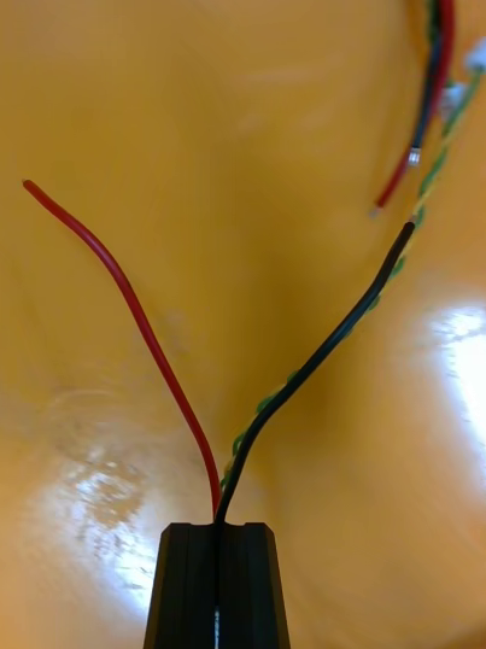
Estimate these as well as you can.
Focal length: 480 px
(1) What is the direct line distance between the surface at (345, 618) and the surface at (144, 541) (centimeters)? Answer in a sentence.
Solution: The distance is about 6.0 centimeters.
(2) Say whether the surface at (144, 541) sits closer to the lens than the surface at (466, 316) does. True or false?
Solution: False.
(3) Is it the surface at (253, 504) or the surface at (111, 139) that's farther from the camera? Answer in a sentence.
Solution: The more distant is the surface at (253, 504).
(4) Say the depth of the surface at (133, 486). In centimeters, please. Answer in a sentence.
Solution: The surface at (133, 486) sits about 12.6 centimeters away.
